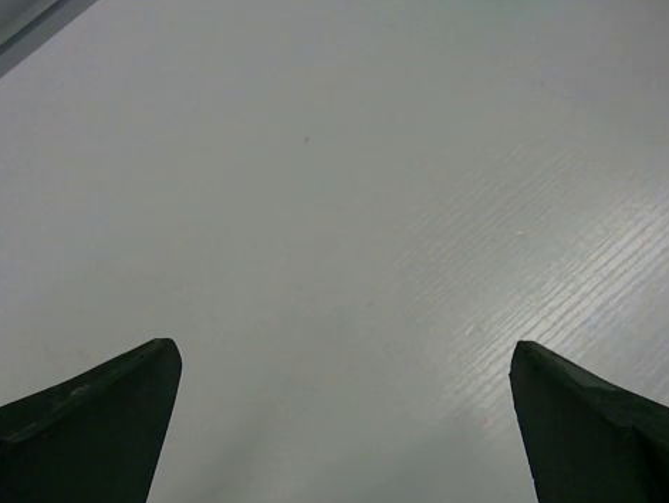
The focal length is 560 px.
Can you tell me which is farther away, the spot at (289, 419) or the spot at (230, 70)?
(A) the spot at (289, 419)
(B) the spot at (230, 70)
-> B
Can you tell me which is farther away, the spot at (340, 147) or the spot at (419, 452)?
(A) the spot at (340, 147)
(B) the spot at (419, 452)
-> A
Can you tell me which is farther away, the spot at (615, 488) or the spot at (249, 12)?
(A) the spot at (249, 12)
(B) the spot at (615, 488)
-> A
